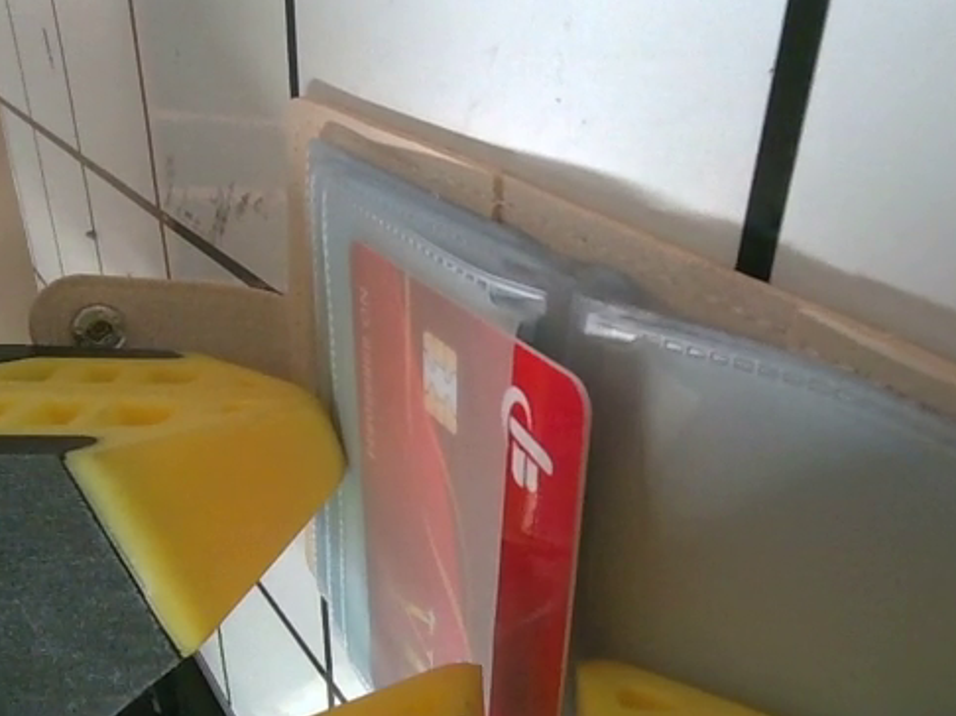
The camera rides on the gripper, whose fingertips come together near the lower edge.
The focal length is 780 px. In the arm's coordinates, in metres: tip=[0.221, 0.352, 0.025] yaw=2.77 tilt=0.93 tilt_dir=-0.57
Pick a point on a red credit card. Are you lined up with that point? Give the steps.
Red credit card: at (545, 504)
Going straight down, the gripper lands at: (532, 699)
Error right in the picture ≈ 0.005 m
Error up in the picture ≈ 0.028 m
Picture right, in the arm's axes = (cos(yaw), sin(yaw)) = (cos(2.77), sin(2.77)) = (-0.932, 0.363)
Picture up, in the arm's axes = (-sin(yaw), cos(yaw)) = (-0.363, -0.932)
Move = error right × picture right + error up × picture up = 0.005 × (-0.932, 0.363) + 0.028 × (-0.363, -0.932) = (-0.015, -0.024) m
Target = tip + move = (0.221, 0.352) + (-0.015, -0.024) = (0.206, 0.328) m
Distance to move = √((-0.015)² + (-0.024)²) = 0.028 m
Lined up (within 0.02 m)? 0.028 ≥ 0.02, so no
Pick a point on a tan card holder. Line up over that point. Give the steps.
Tan card holder: at (400, 146)
Going straight down, the gripper lands at: (532, 699)
Error right in the picture ≈ -0.042 m
Error up in the picture ≈ 0.064 m
Picture right, in the arm's axes = (cos(yaw), sin(yaw)) = (cos(2.77), sin(2.77)) = (-0.932, 0.363)
Picture up, in the arm's axes = (-sin(yaw), cos(yaw)) = (-0.363, -0.932)
Move = error right × picture right + error up × picture up = -0.042 × (-0.932, 0.363) + 0.064 × (-0.363, -0.932) = (0.016, -0.075) m
Target = tip + move = (0.221, 0.352) + (0.016, -0.075) = (0.237, 0.277) m
Distance to move = √(0.016² + (-0.075)²) = 0.077 m
Lined up already (within 0.02 m)? 0.077 ≥ 0.02, so no
